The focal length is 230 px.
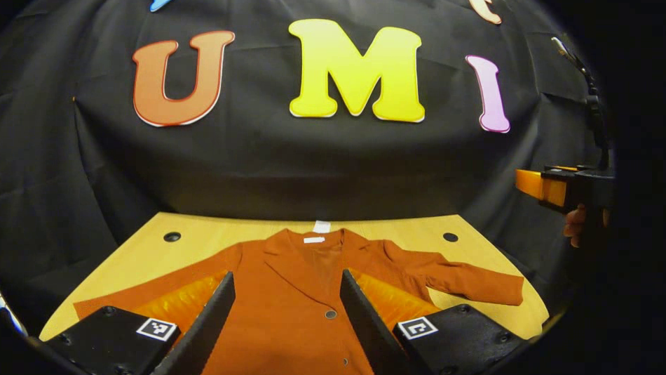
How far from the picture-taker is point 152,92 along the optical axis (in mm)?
407

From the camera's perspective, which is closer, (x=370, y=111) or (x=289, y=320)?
(x=289, y=320)

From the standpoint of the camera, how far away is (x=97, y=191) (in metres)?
0.43

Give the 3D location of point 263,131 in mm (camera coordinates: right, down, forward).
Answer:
(-165, -155, 512)

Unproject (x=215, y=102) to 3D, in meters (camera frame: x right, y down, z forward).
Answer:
(-0.284, -0.242, 0.465)

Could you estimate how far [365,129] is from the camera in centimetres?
54.8

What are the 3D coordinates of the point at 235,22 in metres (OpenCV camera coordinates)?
(-0.233, -0.505, 0.402)

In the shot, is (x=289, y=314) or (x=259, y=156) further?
(x=259, y=156)

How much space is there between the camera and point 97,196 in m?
0.43

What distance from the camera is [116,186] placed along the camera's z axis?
47.8cm

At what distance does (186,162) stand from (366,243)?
0.53m

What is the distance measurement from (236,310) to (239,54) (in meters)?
0.65

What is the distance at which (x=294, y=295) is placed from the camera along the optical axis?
1.248 ft

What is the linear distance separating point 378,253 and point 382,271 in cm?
6.5

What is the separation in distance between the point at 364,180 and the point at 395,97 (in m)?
0.27

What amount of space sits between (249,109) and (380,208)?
478 mm

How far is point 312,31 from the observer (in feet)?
1.47

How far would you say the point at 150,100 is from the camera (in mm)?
412

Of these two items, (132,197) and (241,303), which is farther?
(132,197)

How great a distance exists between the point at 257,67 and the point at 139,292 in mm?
654

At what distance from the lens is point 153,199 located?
0.56 metres
